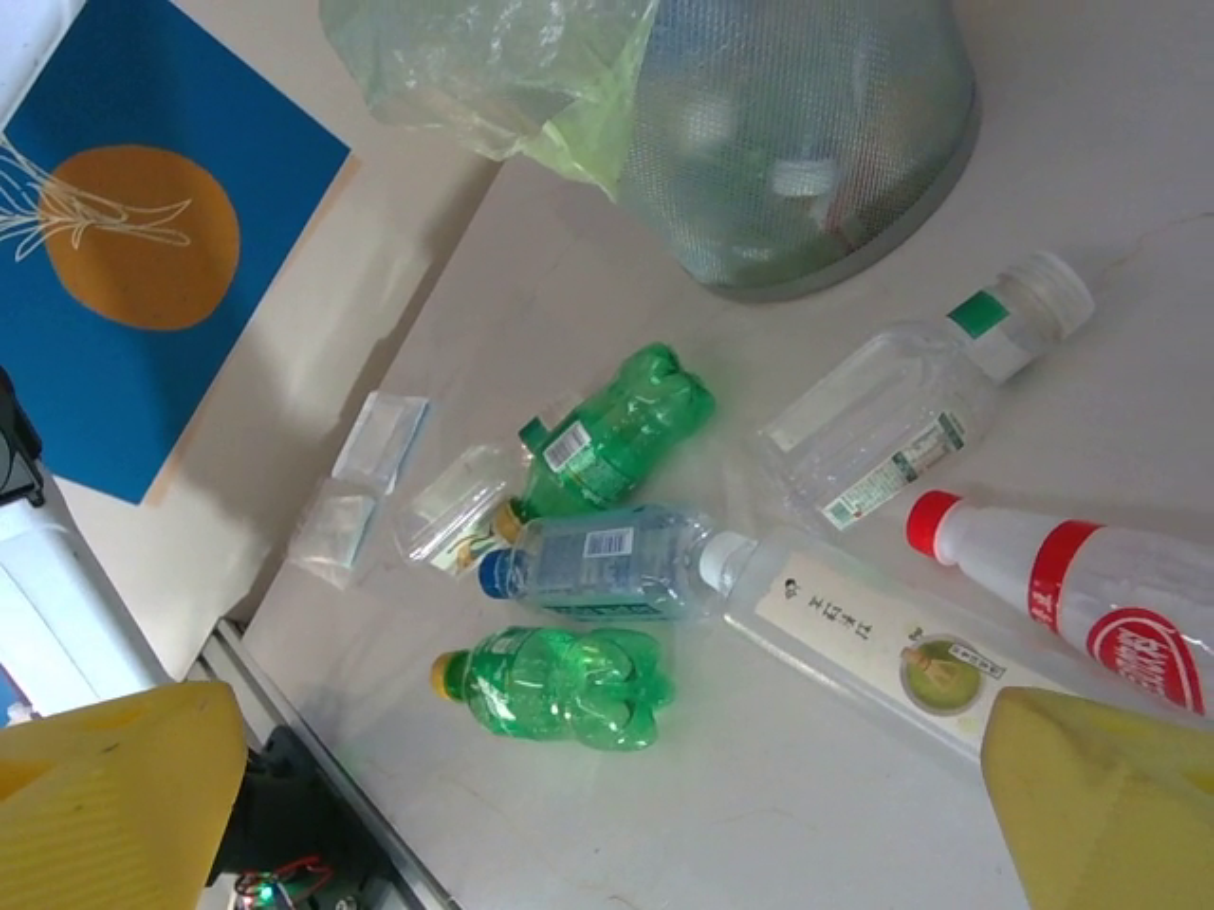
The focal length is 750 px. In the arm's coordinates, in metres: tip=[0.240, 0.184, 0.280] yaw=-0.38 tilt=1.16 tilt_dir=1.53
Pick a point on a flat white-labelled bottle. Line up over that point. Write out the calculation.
Flat white-labelled bottle: pixel (882, 645)
Going straight down, the gripper lands at: (1046, 865)
Offset right in the picture: about -0.027 m
Offset up in the picture: about 0.072 m
Picture right, in the arm's axes = (cos(yaw), sin(yaw)) = (cos(-0.38), sin(-0.38)) = (0.929, -0.371)
Picture up, in the arm's axes = (-sin(yaw), cos(yaw)) = (0.371, 0.929)
Move = offset right * picture right + offset up * picture up = -0.027 * (0.929, -0.371) + 0.072 * (0.371, 0.929) = (0.002, 0.077) m
Target = tip + move = (0.240, 0.184) + (0.002, 0.077) = (0.242, 0.261) m
Length of the move = sqrt(0.002^2 + 0.077^2) = 0.077 m
Lined up already (within 0.02 m)? 0.077 >= 0.02, so no
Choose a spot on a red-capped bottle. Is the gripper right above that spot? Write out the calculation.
Red-capped bottle: pixel (1082, 588)
Going straight down, the gripper lands at: (1046, 865)
Offset right in the picture: about 0.044 m
Offset up in the picture: about 0.082 m
Picture right, in the arm's axes = (cos(yaw), sin(yaw)) = (cos(-0.38), sin(-0.38)) = (0.929, -0.371)
Picture up, in the arm's axes = (-sin(yaw), cos(yaw)) = (0.371, 0.929)
Move = offset right * picture right + offset up * picture up = 0.044 * (0.929, -0.371) + 0.082 * (0.371, 0.929) = (0.071, 0.060) m
Target = tip + move = (0.240, 0.184) + (0.071, 0.060) = (0.311, 0.244) m
Length of the move = sqrt(0.071^2 + 0.060^2) = 0.093 m
Lined up (within 0.02 m)? 0.093 >= 0.02, so no
